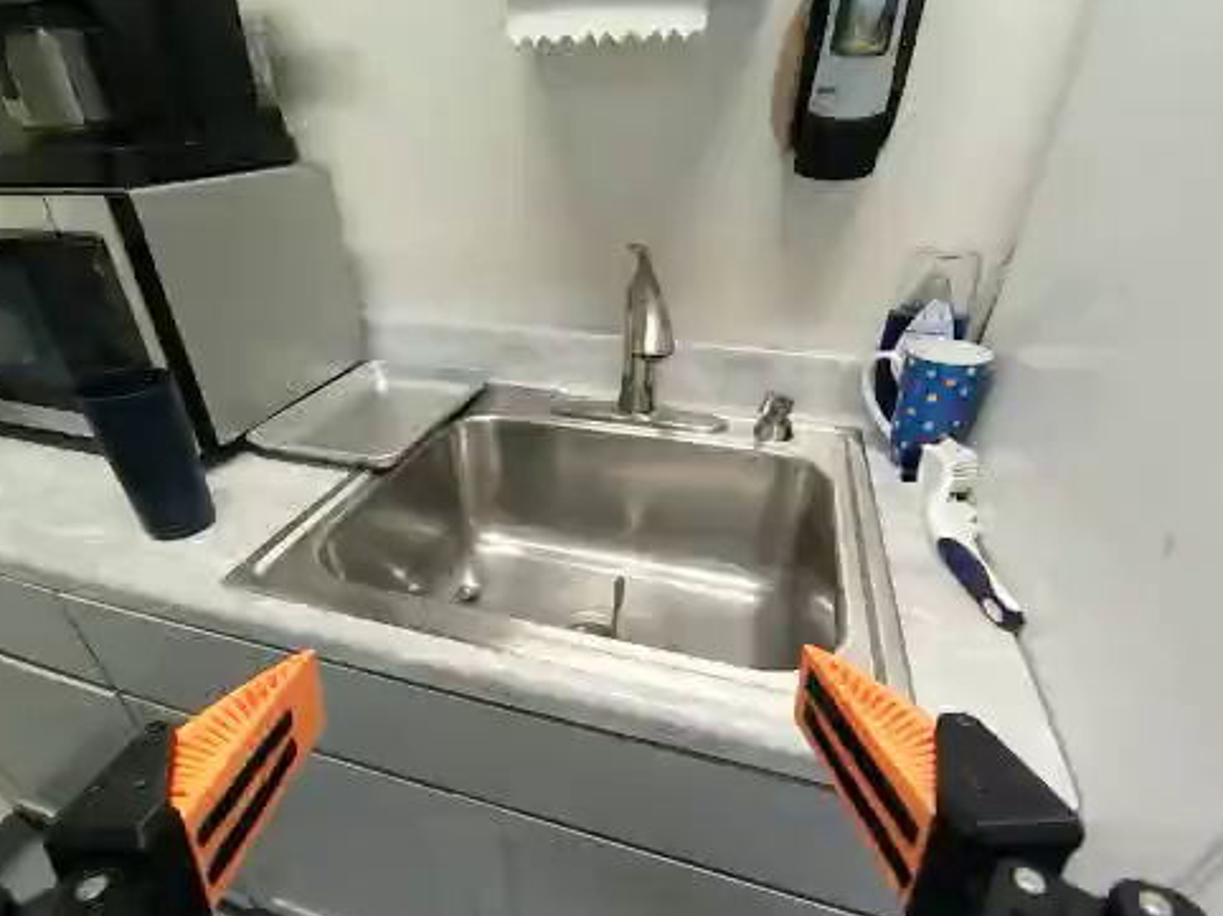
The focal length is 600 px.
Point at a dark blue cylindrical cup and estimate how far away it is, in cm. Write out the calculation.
Pixel: (145, 455)
Endpoints: (117, 373), (187, 536)
Apparent size = sqrt((187 - 117)^2 + (536 - 373)^2) = 177 px
Real size ≈ 18.1 cm
Depth = focal length * real size / apparent size = 600 * 18.1 / 177 = 61.4 cm
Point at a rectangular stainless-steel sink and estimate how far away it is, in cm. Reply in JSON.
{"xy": [582, 541], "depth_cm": 94.1}
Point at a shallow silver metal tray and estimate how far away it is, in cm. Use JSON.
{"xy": [366, 414], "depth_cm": 91.7}
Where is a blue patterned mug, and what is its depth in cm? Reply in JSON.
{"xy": [942, 392], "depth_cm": 68.1}
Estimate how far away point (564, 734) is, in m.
0.504
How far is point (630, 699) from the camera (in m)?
0.471
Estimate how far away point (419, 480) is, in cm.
82.9
